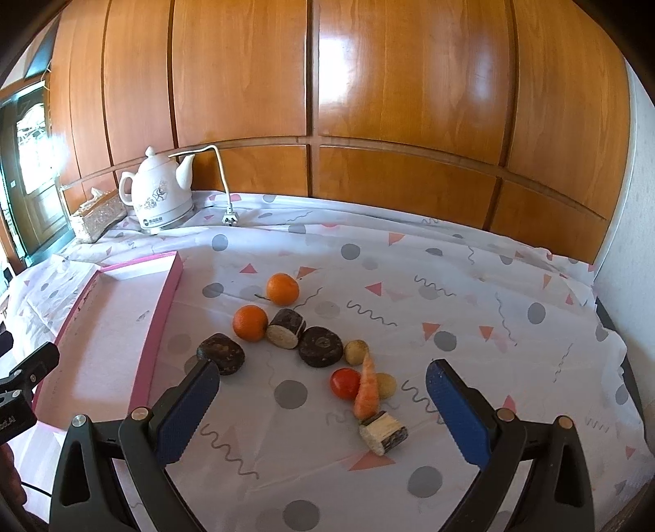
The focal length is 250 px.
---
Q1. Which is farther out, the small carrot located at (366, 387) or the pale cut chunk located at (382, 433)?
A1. the small carrot

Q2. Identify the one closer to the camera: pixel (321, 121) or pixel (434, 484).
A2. pixel (434, 484)

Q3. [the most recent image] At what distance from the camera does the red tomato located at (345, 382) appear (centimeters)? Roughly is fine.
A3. 21 centimeters

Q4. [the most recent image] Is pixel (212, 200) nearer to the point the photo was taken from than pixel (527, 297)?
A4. nope

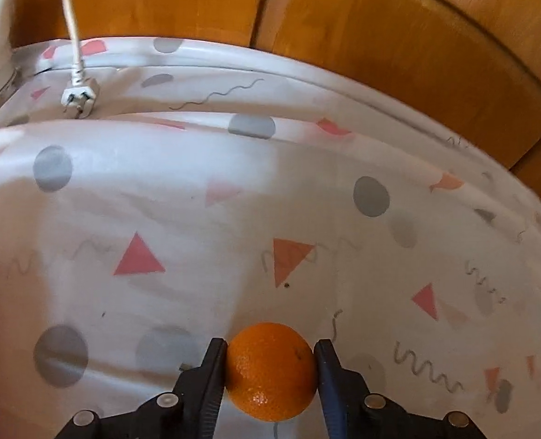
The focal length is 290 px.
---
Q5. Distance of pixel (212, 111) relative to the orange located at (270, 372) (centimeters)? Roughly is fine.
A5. 20 centimeters

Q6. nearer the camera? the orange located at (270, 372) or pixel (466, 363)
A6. the orange located at (270, 372)

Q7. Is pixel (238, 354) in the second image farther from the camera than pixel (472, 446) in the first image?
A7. yep

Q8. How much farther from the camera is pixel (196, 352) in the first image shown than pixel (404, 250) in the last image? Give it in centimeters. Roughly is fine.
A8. 5 centimeters

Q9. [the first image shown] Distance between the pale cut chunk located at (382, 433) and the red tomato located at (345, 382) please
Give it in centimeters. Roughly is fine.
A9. 6 centimeters

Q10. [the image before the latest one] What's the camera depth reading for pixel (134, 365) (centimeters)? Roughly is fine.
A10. 22 centimeters

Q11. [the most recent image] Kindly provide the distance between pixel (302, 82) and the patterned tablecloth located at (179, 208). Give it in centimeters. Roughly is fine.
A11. 18 centimeters

